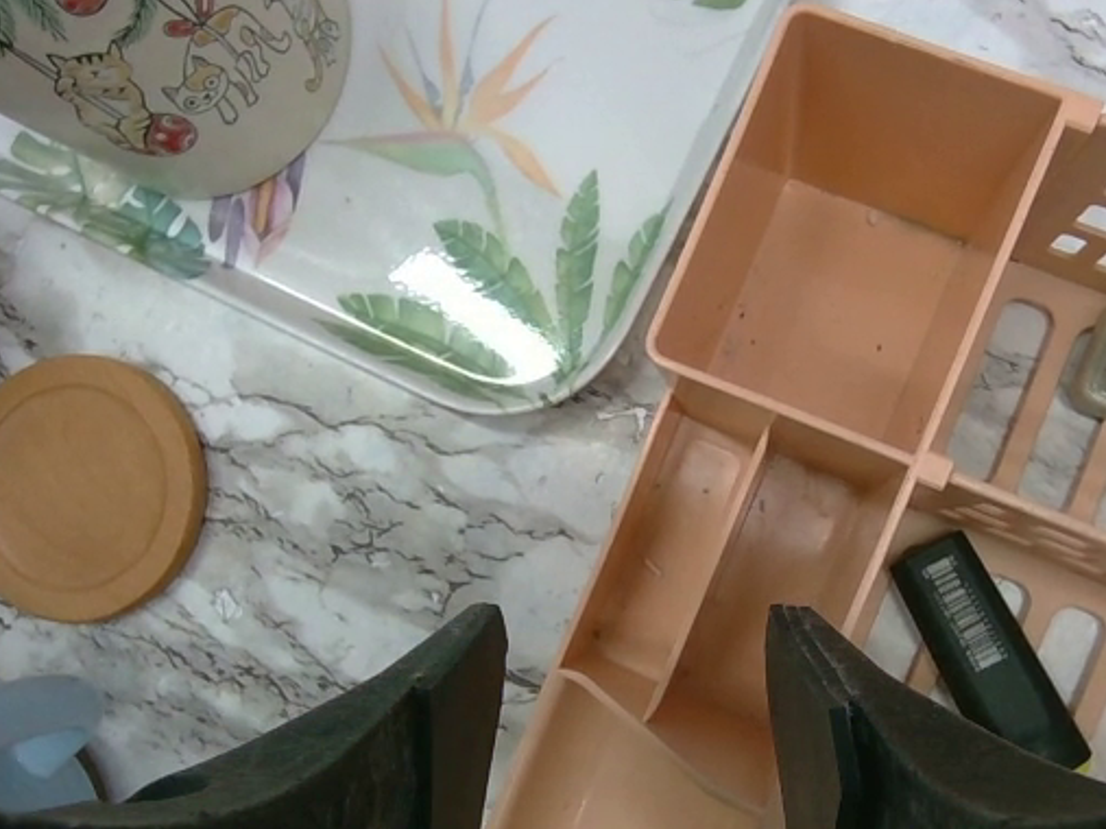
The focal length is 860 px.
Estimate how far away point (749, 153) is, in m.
0.196
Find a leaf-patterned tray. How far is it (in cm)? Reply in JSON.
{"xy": [467, 236], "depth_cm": 27.5}
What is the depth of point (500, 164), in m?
0.274
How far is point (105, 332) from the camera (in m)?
0.293
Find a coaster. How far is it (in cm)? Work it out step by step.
Location: (90, 487)
Endpoints: (89, 356), (89, 620)
Size in the image = 620 − 356 = 264 px
True size ≈ 8.8 cm
Depth = focal length × true size ÷ size in the image = 860 × 8.8 ÷ 264 = 28.7 cm
